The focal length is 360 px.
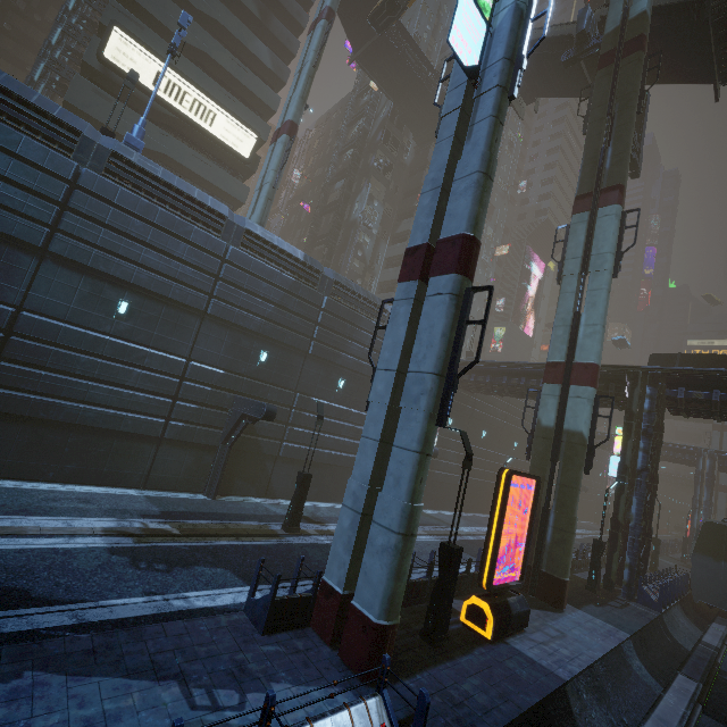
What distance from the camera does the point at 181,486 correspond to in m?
17.0

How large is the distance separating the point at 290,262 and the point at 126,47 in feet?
62.4

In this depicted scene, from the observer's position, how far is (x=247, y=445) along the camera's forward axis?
18.8 meters

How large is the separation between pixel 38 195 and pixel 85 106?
15162mm

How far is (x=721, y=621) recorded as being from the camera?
20.2m

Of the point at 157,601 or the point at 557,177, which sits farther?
the point at 557,177

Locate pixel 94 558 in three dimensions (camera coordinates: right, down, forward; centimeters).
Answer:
(-700, 508, 948)

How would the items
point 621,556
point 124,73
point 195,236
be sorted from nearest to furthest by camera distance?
point 195,236 < point 621,556 < point 124,73

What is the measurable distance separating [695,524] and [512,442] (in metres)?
21.4

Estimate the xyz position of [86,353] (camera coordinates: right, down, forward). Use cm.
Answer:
(-1102, -38, 1448)

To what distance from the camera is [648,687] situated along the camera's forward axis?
39.7 ft

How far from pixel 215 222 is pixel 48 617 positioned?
1625cm

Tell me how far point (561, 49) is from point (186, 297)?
29444 millimetres

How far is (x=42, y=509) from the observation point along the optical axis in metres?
11.5

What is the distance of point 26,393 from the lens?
1327cm

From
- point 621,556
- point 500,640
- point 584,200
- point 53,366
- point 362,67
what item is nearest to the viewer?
point 500,640

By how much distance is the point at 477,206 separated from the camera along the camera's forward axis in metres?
9.20

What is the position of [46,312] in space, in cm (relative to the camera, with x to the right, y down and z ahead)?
(-1191, -190, 1364)

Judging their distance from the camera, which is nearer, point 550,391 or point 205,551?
point 205,551

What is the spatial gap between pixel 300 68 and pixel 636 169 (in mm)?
24090

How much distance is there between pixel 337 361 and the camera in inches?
882

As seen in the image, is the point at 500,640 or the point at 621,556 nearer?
the point at 500,640

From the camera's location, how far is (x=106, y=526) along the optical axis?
37.8ft
